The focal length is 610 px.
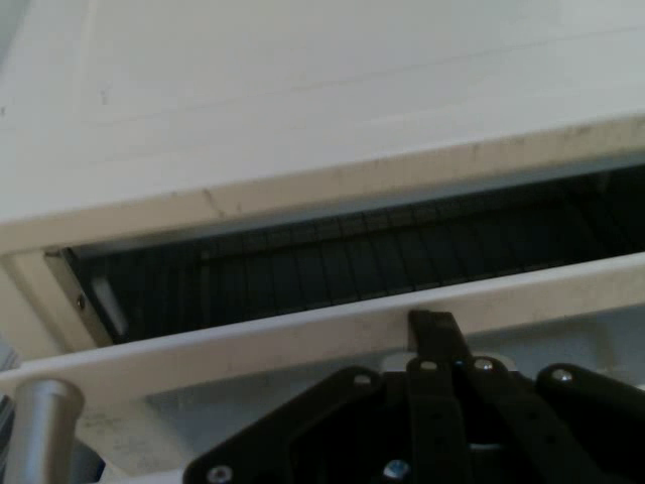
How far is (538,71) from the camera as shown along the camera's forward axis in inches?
9.90

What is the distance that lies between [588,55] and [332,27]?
11.5cm

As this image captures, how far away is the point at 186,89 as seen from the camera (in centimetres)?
26.6

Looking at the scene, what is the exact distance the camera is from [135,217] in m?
0.225

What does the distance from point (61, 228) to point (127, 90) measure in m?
0.077

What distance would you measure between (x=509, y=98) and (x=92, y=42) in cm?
20.0

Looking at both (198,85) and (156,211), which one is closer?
(156,211)

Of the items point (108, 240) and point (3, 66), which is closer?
point (108, 240)

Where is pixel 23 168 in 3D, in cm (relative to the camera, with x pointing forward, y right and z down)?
(23.5, -11.4, -2.8)

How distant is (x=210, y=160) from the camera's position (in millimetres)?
230

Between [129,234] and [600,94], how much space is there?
0.614ft

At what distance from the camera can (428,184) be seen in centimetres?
23.3

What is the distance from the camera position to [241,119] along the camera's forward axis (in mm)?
247

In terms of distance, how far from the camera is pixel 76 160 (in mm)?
237

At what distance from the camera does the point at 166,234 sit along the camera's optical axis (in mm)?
236

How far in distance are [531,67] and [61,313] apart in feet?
0.710

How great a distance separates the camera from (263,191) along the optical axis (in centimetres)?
22.5

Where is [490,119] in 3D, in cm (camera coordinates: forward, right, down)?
(23.2, 6.3, -4.6)

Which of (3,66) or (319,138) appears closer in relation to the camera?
(319,138)

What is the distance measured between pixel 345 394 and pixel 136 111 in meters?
0.176

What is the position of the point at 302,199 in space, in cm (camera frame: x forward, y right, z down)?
(23.0, -0.8, -1.6)
